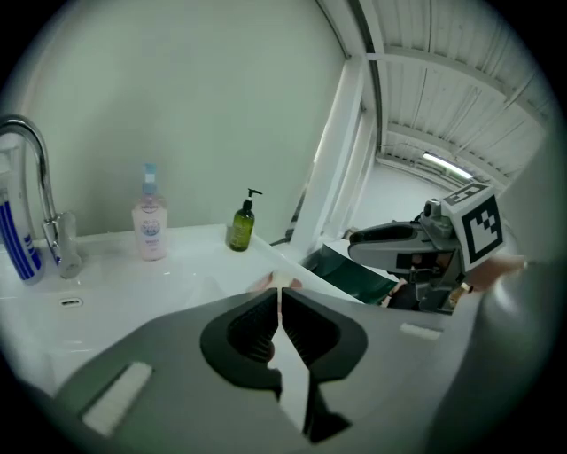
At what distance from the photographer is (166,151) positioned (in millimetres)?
329

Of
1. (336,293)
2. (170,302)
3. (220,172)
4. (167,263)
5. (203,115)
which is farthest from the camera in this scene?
(220,172)

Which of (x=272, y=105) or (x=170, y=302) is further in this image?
(x=272, y=105)

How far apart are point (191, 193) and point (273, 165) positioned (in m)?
0.48

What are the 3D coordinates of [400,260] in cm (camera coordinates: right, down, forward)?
(12.3, 3.7, 10.7)

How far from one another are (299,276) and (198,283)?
0.788ft

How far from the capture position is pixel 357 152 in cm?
175.6

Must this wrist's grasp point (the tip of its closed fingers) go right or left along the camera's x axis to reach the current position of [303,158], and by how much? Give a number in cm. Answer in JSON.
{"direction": "right", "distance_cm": 17.7}

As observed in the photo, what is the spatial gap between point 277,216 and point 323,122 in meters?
0.92

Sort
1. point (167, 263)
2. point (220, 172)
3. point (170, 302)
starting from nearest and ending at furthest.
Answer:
1. point (170, 302)
2. point (167, 263)
3. point (220, 172)

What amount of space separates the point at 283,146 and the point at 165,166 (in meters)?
0.64

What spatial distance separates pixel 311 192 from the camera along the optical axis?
3.879 feet

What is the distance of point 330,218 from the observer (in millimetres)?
2080

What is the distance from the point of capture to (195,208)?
1.667 ft

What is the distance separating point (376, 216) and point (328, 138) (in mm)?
3300

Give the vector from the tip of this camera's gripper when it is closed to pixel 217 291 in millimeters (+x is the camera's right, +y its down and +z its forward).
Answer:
(-136, 85, 134)

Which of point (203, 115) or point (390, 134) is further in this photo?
point (390, 134)

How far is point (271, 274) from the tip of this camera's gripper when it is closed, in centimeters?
20.9

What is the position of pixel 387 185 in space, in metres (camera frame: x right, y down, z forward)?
(3.019, -1.071, 3.076)

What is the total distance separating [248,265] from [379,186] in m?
4.21

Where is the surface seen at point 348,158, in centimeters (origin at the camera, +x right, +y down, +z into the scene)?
(102.8, -98.1, 174.9)

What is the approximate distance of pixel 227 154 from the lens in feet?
1.69

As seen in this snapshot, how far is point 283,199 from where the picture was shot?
3.281 feet

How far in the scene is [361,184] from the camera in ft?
8.15

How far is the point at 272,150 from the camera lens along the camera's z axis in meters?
0.70

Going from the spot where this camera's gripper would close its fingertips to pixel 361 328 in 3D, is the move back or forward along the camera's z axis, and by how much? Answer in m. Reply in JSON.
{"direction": "back", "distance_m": 0.064}

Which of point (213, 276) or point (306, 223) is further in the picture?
point (306, 223)
